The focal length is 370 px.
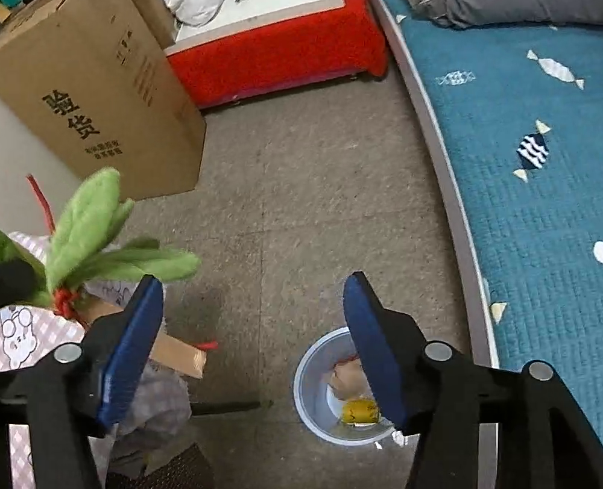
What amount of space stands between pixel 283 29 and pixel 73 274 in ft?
4.012

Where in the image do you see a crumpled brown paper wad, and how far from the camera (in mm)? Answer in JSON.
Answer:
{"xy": [342, 378], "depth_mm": 878}

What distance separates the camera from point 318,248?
112.6cm

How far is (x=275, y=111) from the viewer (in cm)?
141.7

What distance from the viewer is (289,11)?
1091mm

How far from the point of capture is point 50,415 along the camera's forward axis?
5.8cm

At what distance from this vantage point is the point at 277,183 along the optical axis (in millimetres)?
1266

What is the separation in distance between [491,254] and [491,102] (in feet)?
1.154

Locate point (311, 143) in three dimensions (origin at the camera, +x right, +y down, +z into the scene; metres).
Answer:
(0.039, -0.364, 1.309)

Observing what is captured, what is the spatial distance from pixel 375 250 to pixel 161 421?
0.803 meters

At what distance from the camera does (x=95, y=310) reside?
151 millimetres

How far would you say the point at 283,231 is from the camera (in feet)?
3.865

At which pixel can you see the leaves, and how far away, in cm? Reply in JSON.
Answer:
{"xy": [95, 229], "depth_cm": 12.8}

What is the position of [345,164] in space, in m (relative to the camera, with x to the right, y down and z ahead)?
(0.153, -0.267, 1.235)

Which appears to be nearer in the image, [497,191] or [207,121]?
[497,191]

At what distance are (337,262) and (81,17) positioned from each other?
99.3 centimetres

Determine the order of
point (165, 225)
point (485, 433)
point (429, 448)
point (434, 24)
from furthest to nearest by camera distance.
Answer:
point (165, 225) → point (434, 24) → point (485, 433) → point (429, 448)

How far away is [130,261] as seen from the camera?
153mm

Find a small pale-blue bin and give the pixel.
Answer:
(312, 393)

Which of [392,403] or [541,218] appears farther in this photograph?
[541,218]
